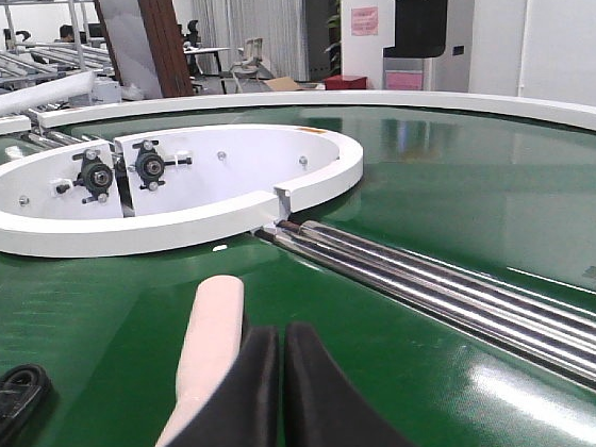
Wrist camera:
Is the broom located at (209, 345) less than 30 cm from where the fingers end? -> yes
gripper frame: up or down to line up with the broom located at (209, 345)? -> down
